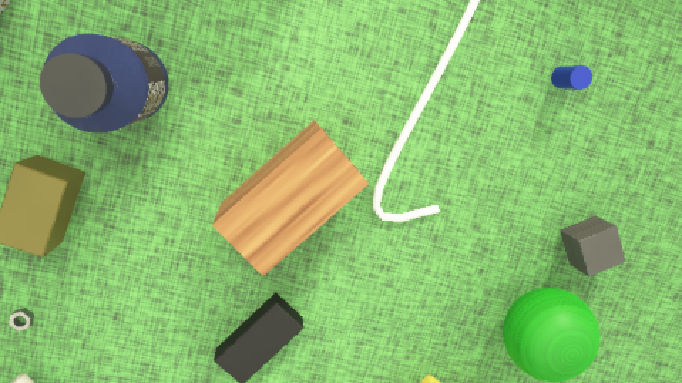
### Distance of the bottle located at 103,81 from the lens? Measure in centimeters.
28.3

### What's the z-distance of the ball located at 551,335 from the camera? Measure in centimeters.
38.6

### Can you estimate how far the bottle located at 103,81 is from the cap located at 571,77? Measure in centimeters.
28.6

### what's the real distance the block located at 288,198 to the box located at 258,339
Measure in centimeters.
11.8

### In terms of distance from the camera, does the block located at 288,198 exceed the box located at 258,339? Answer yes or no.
no

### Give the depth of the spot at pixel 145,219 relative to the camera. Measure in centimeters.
40.3

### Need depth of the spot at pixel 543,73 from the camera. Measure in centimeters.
41.2

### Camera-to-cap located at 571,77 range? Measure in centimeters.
38.6

